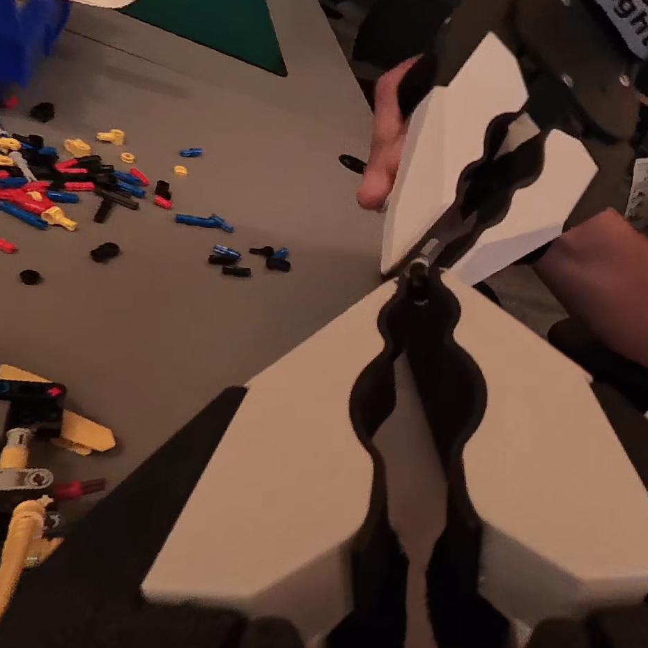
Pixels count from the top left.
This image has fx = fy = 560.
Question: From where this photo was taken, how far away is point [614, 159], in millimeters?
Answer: approximately 207 millimeters

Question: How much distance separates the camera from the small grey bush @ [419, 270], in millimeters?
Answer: approximately 135 millimeters

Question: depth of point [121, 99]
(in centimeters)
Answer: approximately 47.5 centimeters

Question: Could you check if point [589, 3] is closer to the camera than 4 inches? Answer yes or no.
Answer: no

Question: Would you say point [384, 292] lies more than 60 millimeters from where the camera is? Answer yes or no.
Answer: yes

